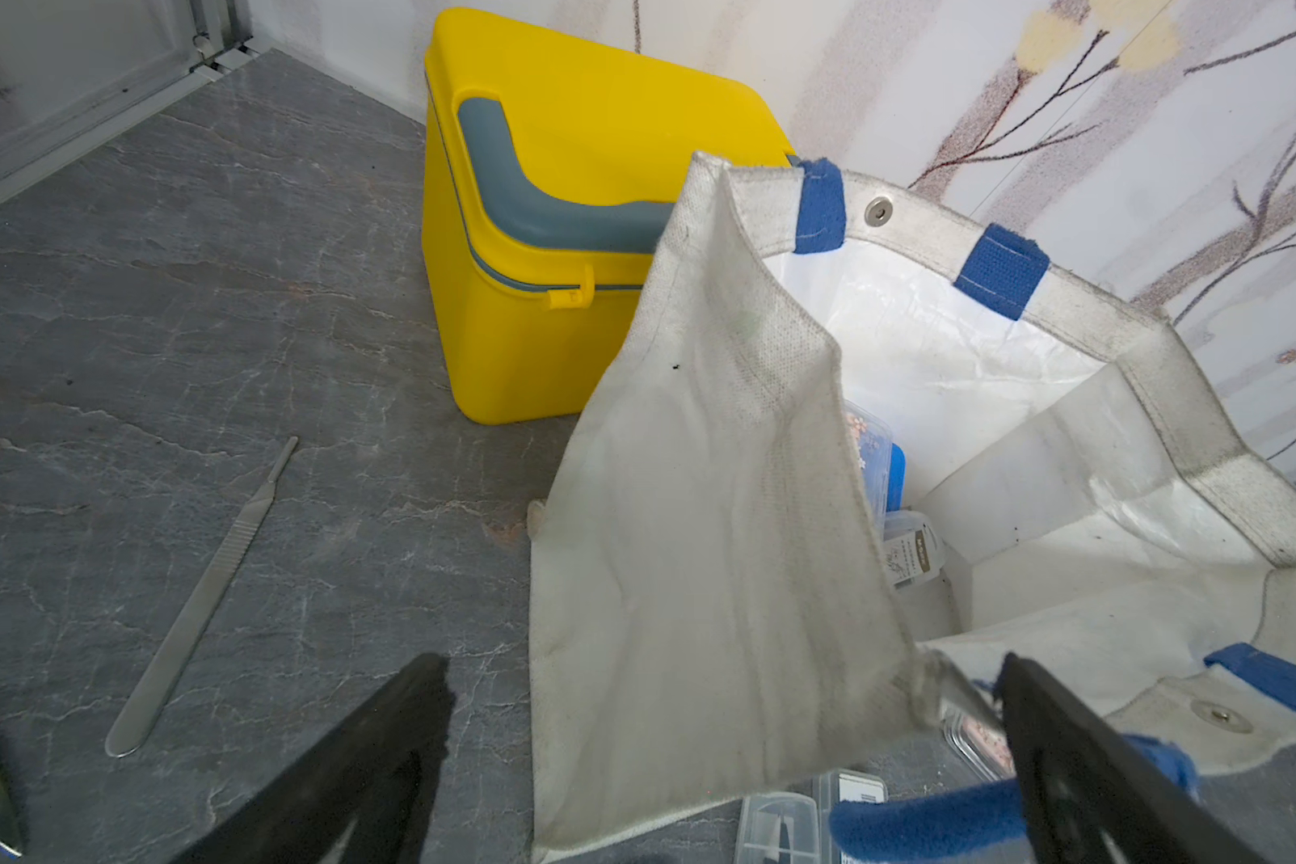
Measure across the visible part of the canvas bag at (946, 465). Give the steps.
Physical span: about 33.9 cm
Edge pixels: (530, 519), (1232, 428)
Span in pixels = sqrt((1232 - 530)^2 + (519 - 428)^2) = 708 px
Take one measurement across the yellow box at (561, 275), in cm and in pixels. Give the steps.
Physical span: about 20.3 cm
Edge pixels: (522, 419), (623, 51)
Span in pixels = sqrt((623 - 522)^2 + (419 - 51)^2) = 382 px
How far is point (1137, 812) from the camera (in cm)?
6.1
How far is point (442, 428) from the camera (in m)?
0.301
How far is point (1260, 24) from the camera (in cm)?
36.0
